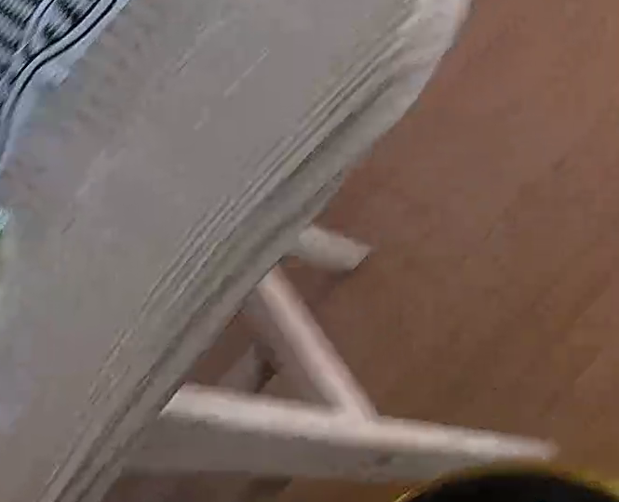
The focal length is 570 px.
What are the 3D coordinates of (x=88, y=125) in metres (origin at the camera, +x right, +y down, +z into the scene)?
(-0.168, -0.100, 0.406)

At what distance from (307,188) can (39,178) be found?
35.0 cm

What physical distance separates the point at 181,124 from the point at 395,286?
0.51 metres

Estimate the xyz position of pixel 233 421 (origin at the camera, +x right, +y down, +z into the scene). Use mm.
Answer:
(-46, 97, 321)

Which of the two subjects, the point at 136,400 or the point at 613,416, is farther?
the point at 613,416

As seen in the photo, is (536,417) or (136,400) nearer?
(136,400)

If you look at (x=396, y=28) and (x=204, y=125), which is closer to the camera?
(x=396, y=28)

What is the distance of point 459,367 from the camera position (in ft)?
2.00

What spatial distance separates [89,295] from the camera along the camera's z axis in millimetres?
251

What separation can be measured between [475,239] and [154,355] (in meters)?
0.56

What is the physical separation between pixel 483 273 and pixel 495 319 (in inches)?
2.54

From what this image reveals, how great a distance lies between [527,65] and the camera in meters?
0.79

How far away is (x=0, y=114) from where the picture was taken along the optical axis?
111.8 cm

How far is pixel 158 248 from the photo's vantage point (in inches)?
8.75

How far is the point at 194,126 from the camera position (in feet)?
0.85

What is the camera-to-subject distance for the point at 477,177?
2.419ft

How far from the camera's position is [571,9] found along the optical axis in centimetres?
79.7
